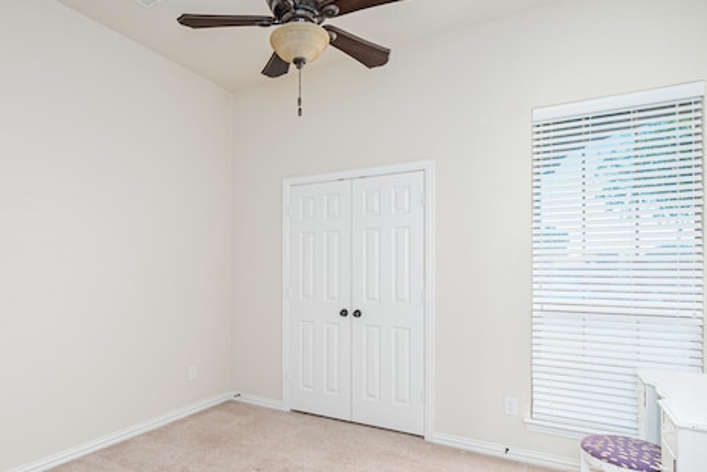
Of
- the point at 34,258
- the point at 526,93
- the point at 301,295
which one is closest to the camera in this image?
the point at 34,258

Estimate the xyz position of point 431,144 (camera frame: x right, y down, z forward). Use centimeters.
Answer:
(58, -69, 354)

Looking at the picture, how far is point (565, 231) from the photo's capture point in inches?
121

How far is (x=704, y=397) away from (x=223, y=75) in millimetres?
4008

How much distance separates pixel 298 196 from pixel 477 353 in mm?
2022

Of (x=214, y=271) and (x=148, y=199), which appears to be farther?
(x=214, y=271)

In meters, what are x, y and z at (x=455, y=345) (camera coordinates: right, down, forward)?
(0.74, 0.82, 3.35)

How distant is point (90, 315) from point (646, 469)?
3368mm

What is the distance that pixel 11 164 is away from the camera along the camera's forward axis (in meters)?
2.57

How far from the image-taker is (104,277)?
312 centimetres

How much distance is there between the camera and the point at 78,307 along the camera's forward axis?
115 inches

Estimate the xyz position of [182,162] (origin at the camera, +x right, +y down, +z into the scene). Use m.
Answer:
(-1.54, -0.65, 3.87)

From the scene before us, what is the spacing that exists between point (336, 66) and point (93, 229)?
94.0 inches

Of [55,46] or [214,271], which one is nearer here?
[55,46]

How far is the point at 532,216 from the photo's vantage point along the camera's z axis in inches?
125

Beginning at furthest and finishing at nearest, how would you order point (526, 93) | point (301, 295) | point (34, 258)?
point (301, 295) > point (526, 93) > point (34, 258)

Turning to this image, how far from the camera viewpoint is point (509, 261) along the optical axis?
126 inches

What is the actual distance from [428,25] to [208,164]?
2228 millimetres

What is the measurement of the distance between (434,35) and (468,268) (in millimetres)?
1773

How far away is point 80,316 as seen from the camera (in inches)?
115

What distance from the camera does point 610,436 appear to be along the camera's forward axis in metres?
2.38

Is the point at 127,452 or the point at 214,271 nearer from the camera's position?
the point at 127,452

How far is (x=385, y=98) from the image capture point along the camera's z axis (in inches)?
147
